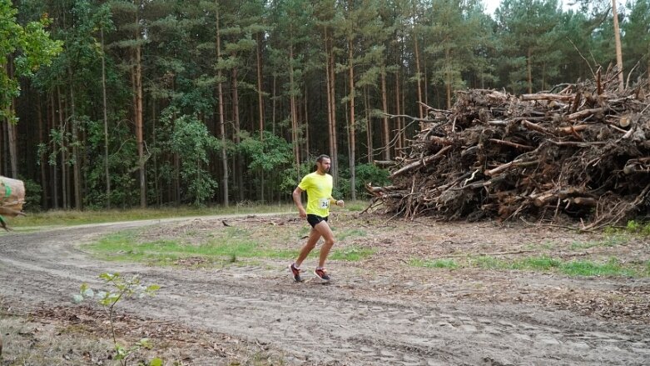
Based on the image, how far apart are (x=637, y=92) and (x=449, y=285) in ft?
35.9

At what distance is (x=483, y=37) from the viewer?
1540 inches

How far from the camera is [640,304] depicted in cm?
530

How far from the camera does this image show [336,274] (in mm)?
7973

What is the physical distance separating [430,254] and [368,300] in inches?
164

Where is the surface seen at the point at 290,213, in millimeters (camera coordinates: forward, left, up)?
(23734, 1832, -1570)

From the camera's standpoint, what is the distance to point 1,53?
1773 centimetres

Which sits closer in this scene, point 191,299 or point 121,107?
point 191,299

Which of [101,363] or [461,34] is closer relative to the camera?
[101,363]

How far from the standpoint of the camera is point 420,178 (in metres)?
17.4

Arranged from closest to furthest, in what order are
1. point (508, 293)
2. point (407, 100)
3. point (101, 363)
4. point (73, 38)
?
point (101, 363)
point (508, 293)
point (73, 38)
point (407, 100)

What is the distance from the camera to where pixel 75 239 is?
594 inches

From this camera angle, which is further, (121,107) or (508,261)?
(121,107)

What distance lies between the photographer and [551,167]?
520 inches

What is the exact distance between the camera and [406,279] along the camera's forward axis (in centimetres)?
730

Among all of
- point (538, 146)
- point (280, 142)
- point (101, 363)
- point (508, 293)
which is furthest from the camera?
point (280, 142)

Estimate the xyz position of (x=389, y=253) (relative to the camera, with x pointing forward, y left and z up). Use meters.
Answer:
(10.05, -1.42, -1.57)

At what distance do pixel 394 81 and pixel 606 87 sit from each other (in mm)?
28940

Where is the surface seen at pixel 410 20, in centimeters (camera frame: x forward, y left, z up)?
(3822, -723, 1369)

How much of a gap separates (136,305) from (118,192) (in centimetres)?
2924

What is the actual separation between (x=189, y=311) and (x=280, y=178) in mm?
32042

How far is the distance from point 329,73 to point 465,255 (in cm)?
2810

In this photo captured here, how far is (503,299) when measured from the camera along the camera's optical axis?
580cm
